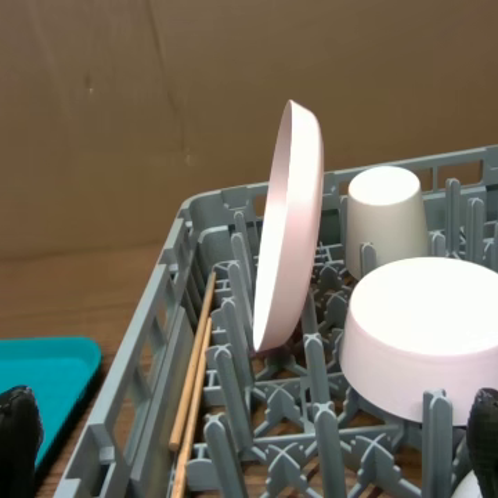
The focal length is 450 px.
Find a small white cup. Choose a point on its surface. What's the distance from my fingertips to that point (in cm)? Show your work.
Where the fingertips would meet: pixel (251, 411), depth ≈ 9.5 cm
Small white cup: pixel (386, 208), depth ≈ 35.0 cm
Forward = object depth - fingertip depth = 35.0 - 9.5 = 25.5 cm
Right of the fingertips ≈ 10.5 cm
Down from the fingertips ≈ -6.5 cm
Straight-line distance = √(forward² + right² + down²) = √(25.5² + 10.5² + (-6.5)²) = 28.3 cm
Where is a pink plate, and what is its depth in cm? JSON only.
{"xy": [291, 223], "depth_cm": 25.3}
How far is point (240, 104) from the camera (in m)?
0.561
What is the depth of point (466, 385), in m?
0.229
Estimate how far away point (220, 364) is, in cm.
25.6
